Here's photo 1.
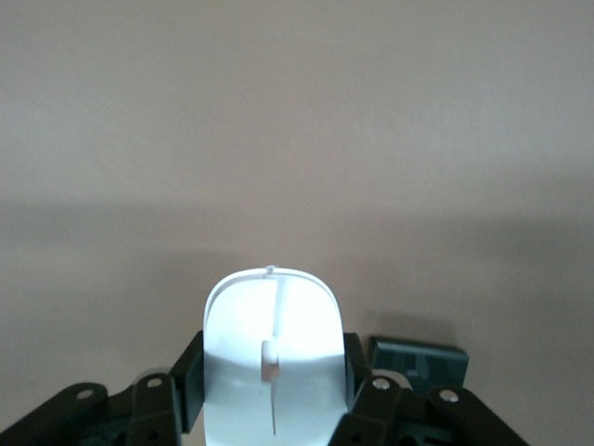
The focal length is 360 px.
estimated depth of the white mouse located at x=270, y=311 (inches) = 5.2
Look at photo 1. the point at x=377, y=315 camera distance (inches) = 10.6
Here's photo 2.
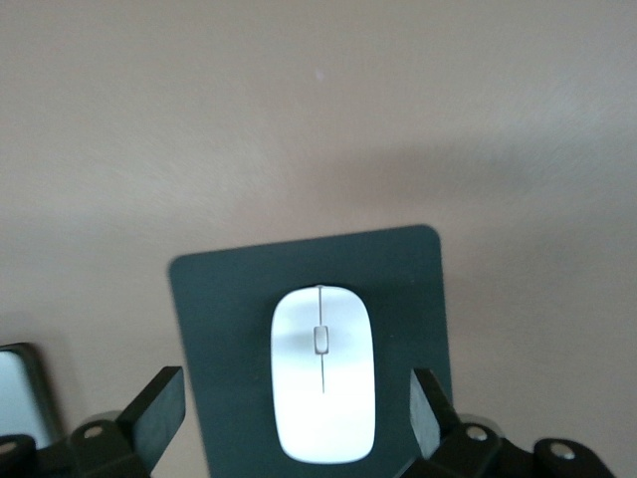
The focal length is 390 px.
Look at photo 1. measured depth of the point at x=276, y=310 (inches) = 5.2
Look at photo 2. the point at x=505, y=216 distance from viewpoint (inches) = 8.8
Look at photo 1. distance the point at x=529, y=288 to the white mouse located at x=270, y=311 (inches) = 9.2
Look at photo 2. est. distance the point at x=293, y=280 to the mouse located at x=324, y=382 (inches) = 2.4
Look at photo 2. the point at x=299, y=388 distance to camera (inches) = 8.6
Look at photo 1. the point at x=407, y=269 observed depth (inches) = 10.5
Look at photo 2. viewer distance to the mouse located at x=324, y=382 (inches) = 8.5
